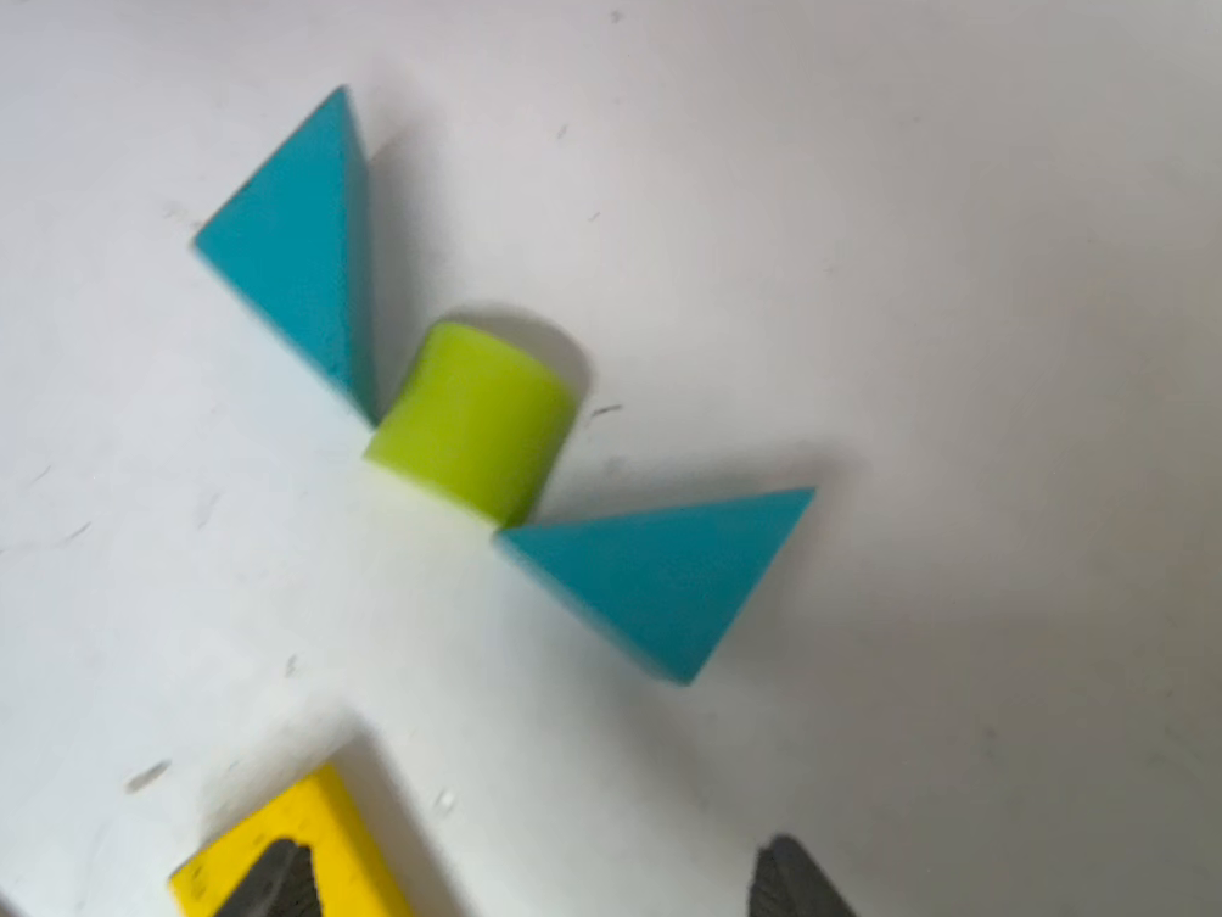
> Judging by the image, how wide do you think the small cylinder block at pixel (474, 420) is? Use inches.
around 1.3 inches
